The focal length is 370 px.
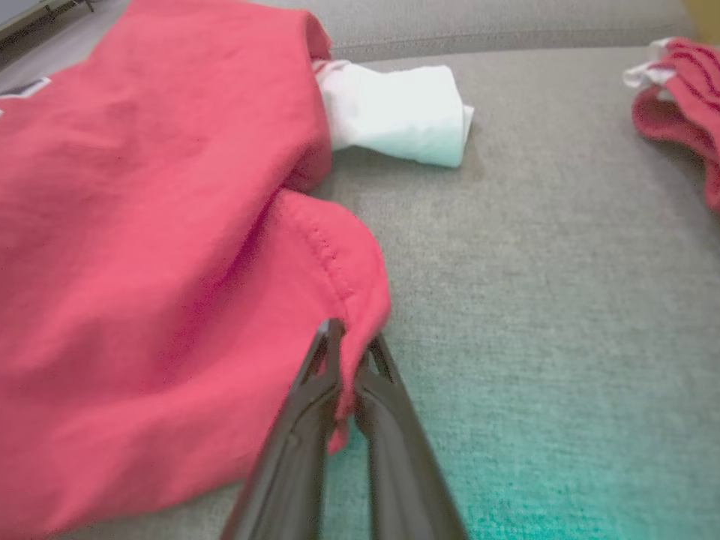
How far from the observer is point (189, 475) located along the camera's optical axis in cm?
8.7

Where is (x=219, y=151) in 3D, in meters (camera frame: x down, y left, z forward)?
(-0.044, 0.053, 0.140)

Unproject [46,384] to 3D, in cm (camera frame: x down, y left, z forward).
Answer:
(3.1, 8.6, 9.4)

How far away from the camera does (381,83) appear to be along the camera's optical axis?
0.543 feet

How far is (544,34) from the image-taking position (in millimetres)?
399

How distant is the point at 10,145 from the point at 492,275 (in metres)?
0.174

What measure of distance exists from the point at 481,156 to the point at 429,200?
0.038 metres

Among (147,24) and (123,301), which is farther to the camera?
(147,24)

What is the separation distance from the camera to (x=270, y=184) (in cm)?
12.7

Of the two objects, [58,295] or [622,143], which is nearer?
[58,295]

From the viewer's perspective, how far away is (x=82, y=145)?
0.134 m

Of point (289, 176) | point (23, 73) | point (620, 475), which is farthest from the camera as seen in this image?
point (23, 73)

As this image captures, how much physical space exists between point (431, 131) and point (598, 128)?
85 mm

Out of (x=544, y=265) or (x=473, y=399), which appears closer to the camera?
(x=473, y=399)

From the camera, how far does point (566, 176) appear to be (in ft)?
0.502

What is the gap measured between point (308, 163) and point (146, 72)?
0.093m

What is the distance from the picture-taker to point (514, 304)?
0.379 feet

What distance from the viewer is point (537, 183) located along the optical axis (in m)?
0.152

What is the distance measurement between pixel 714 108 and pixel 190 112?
0.632 ft

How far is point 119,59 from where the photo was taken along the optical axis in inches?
6.74

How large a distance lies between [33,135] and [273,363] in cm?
12.7

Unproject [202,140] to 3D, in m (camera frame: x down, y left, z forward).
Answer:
(-0.051, 0.063, 0.148)

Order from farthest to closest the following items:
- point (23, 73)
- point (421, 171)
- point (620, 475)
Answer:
point (23, 73)
point (421, 171)
point (620, 475)
